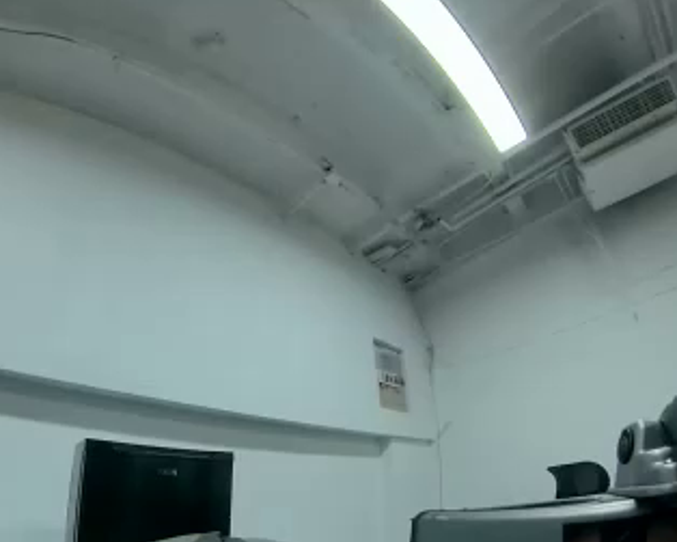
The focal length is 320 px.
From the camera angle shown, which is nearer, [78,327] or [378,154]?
[78,327]

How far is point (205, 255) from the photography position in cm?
170.7

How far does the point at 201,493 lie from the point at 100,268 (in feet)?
3.56

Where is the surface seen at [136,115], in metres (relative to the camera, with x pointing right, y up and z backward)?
(-1.092, 1.003, -1.692)

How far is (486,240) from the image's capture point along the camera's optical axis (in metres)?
3.31

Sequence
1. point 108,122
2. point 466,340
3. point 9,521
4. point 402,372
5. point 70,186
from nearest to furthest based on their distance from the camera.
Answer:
point 9,521 < point 70,186 < point 108,122 < point 402,372 < point 466,340

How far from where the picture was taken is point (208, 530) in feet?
1.95

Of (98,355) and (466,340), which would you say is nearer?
(98,355)

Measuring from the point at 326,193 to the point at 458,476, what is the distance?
2582 millimetres

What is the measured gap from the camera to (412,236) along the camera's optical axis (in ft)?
10.14

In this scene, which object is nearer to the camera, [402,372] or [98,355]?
[98,355]

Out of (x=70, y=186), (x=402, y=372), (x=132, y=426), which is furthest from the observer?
(x=402, y=372)

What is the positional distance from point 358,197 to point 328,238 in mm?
485

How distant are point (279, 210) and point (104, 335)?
1644mm

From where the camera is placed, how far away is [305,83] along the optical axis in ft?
6.59

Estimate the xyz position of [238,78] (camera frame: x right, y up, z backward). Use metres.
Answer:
(-0.514, 1.182, -1.878)

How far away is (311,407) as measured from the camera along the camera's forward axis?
179.6cm

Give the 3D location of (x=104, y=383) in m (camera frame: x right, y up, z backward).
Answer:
(-0.885, -0.398, -0.970)

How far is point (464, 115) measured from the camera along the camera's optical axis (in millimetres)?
2355

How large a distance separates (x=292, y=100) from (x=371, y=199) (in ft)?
2.95

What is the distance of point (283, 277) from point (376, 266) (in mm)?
1378

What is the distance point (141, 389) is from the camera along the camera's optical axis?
1076 millimetres

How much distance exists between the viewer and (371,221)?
2887 mm
